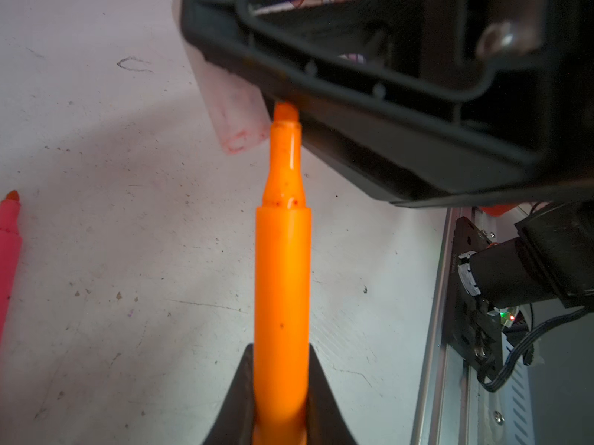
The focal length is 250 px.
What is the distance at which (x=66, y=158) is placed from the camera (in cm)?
15.6

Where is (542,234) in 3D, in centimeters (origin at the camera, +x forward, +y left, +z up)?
(24.3, -21.8, -1.0)

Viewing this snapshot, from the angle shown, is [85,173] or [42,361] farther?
[85,173]

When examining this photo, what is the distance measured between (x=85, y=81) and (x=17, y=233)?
5.21 inches

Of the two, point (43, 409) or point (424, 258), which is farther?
point (424, 258)

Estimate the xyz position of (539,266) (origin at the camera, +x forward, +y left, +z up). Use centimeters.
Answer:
(25.1, -22.2, -3.8)

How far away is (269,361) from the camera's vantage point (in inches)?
2.30

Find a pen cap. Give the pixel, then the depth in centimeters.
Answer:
(235, 111), 6.3 centimeters

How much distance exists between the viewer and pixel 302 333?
2.39 inches

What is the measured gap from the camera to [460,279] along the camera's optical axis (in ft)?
0.994

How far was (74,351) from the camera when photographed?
0.393ft

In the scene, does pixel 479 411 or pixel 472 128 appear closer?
pixel 472 128

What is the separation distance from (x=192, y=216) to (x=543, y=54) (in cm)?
18.6

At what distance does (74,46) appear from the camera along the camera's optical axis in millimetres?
196

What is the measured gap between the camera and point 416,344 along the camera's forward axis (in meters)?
0.243

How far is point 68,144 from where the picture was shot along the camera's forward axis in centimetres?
16.1

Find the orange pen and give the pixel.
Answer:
(282,270)

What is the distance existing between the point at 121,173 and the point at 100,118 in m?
0.050

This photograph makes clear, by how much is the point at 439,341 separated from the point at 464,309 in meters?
0.056
